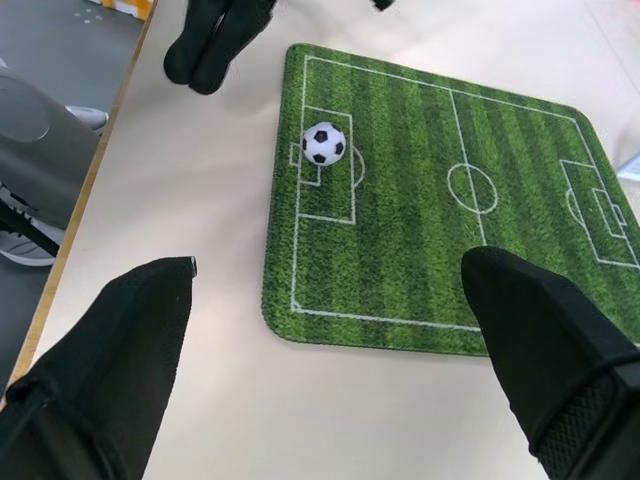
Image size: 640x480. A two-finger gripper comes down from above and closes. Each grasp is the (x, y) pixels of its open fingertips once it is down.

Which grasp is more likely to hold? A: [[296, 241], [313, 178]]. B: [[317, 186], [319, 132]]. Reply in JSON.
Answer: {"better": "B", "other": "misses"}

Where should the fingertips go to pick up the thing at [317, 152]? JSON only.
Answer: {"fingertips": [[283, 149], [351, 171]]}

